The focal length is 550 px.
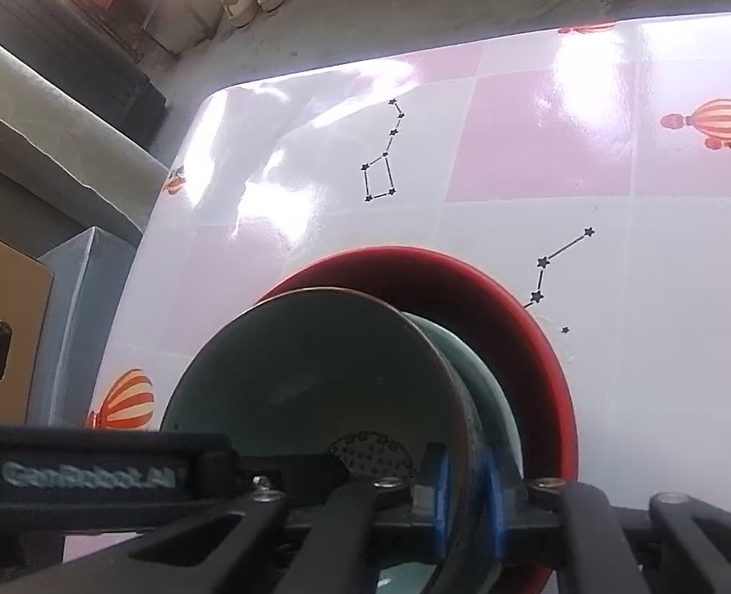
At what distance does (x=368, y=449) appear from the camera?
187 millimetres

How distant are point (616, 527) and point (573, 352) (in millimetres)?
190

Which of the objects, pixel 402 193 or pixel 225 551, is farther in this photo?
pixel 402 193

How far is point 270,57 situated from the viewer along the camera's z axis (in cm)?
172.2

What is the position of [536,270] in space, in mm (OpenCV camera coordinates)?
(89, -14, 283)

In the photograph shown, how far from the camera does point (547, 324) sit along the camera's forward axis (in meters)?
0.27

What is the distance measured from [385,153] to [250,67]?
160.9 centimetres

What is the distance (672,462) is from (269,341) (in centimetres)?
17.5

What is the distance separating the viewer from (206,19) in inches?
87.05

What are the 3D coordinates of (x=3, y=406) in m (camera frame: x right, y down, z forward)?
(-0.530, 0.141, 0.669)

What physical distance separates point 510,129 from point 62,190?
1.22m

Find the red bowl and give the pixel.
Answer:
(527, 349)

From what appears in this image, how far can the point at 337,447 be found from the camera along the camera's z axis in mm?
192

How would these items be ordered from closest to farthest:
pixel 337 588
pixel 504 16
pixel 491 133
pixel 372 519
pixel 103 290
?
pixel 337 588 → pixel 372 519 → pixel 491 133 → pixel 103 290 → pixel 504 16

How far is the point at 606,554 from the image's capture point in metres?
0.07

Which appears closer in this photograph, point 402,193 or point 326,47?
point 402,193

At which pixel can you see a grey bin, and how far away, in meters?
[80, 289], 0.748 meters

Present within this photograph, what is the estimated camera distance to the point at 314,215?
38.6 cm

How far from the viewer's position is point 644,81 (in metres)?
0.30
